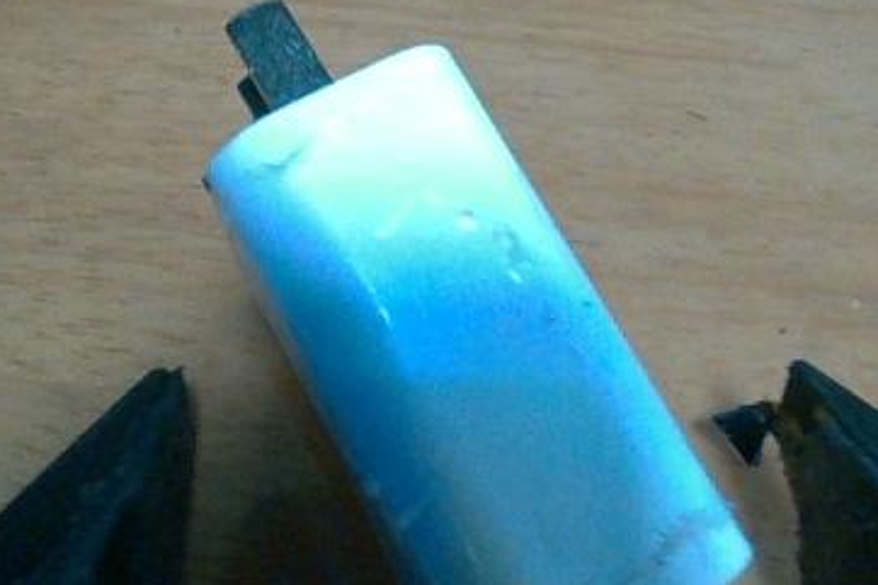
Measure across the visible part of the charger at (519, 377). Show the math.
Real size: about 2.7 cm
Edge pixels: (355, 478), (612, 321)
Size in pixels = sqrt((612 - 355)^2 + (478 - 321)^2) = 301 px
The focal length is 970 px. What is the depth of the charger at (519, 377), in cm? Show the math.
Distance = focal length * real size / size in pixels = 970 * 2.7 / 301 = 8.7 cm
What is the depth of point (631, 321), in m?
0.12
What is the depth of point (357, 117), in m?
0.09
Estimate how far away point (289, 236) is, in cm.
8.8
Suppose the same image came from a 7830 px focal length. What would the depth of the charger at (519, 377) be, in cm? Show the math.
Distance = focal length * real size / size in pixels = 7830 * 2.7 / 301 = 70.2 cm
